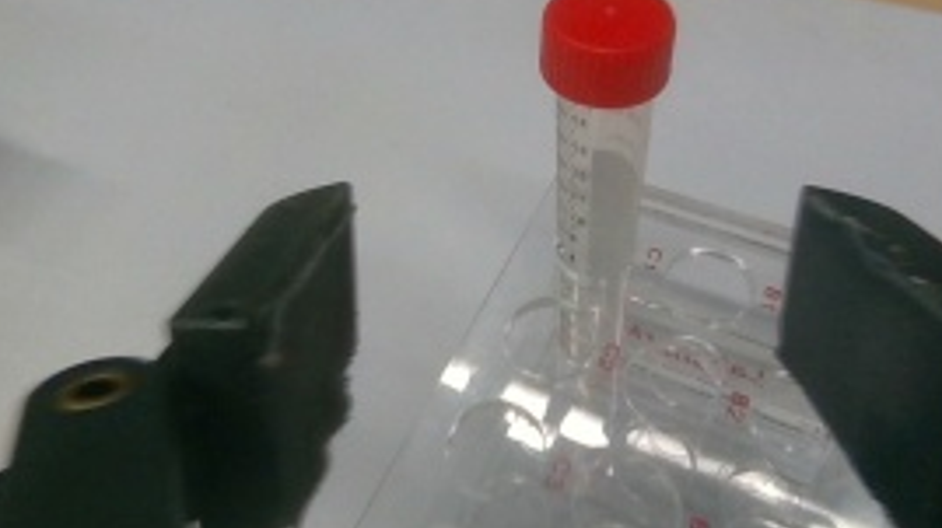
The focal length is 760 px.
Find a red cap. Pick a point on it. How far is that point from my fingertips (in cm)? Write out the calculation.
Where the fingertips would meet: pixel (556, 256), depth: about 11.2 cm
Red cap: pixel (607, 19), depth: about 11.6 cm
Ahead = object depth - fingertip depth = 11.6 - 11.2 = 0.4 cm
Right of the fingertips: about 0.8 cm
Down from the fingertips: about -3.6 cm
Straight-line distance = sqrt(ahead^2 + right^2 + down^2) = sqrt(0.4^2 + 0.8^2 + (-3.6)^2) = 3.7 cm
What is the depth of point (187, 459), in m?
0.07
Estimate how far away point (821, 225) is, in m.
0.09
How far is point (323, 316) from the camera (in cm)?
8.0
